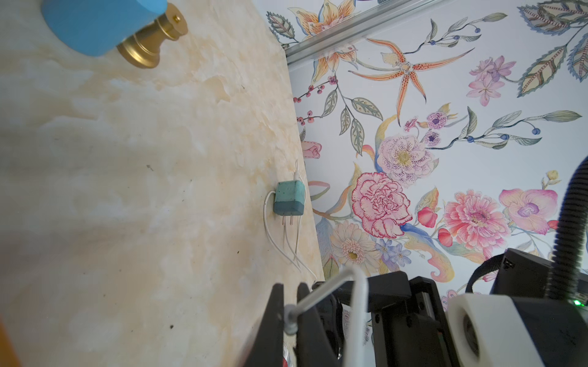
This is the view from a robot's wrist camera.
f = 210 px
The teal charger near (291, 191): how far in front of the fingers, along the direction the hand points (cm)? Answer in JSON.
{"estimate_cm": 20.4}

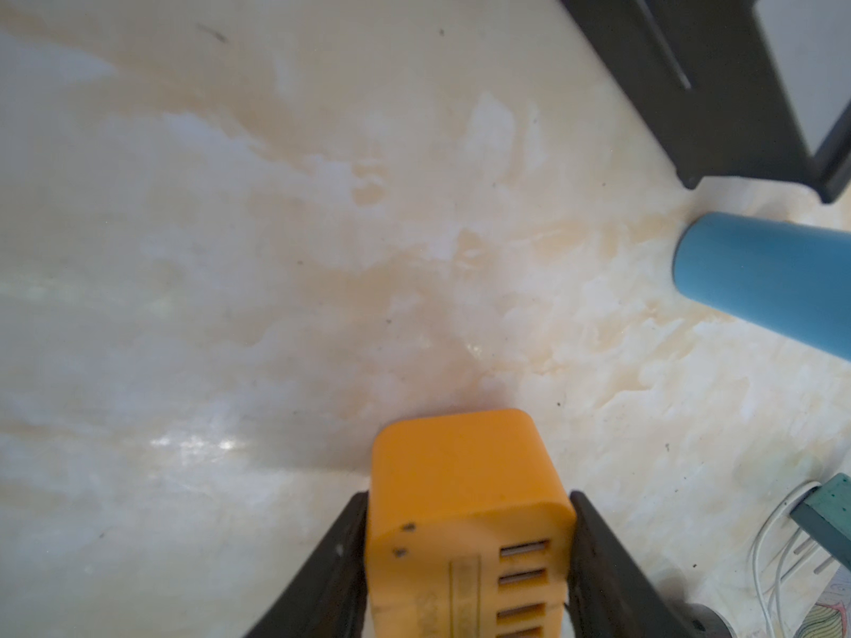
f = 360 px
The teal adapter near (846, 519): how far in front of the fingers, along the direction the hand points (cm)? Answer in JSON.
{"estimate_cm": 9.0}

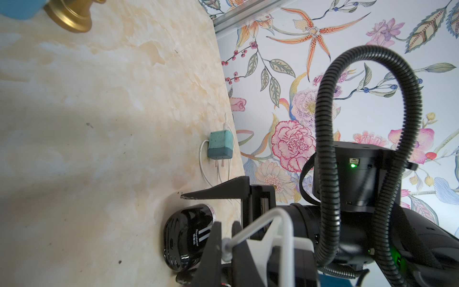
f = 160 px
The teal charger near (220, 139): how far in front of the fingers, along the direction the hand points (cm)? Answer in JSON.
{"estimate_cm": 19.8}

